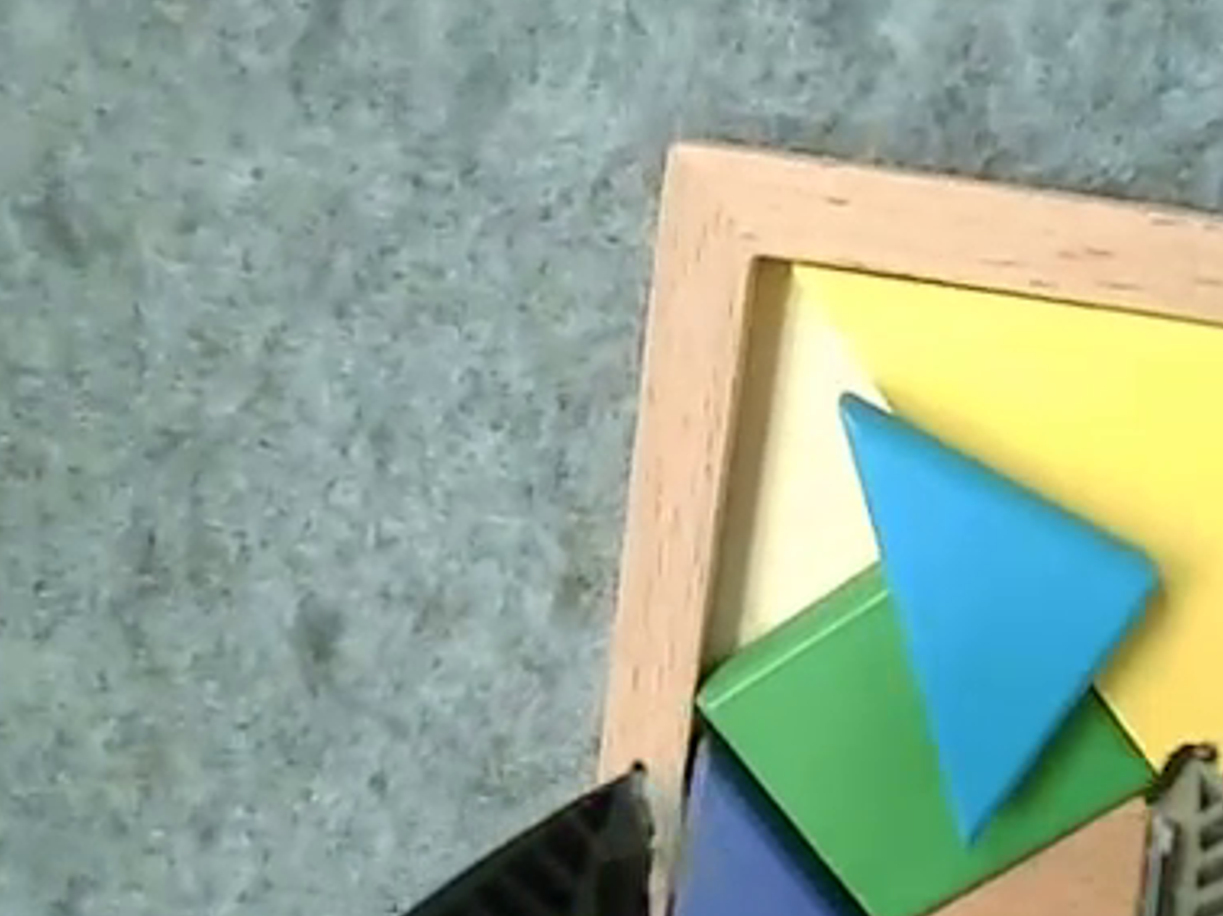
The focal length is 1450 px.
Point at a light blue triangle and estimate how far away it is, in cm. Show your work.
Location: (1014, 595)
Opposite edges: (901, 619), (1140, 551)
Size in pixels = sqrt((1140 - 901)**2 + (619 - 551)**2) = 248 px
Real size ~ 2.4 cm
Distance = focal length * real size / size in pixels = 1450 * 2.4 / 248 = 14.0 cm
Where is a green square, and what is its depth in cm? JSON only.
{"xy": [814, 707], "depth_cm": 15.5}
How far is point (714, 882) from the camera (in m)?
0.165
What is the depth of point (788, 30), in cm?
14.2
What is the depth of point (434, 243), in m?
0.153
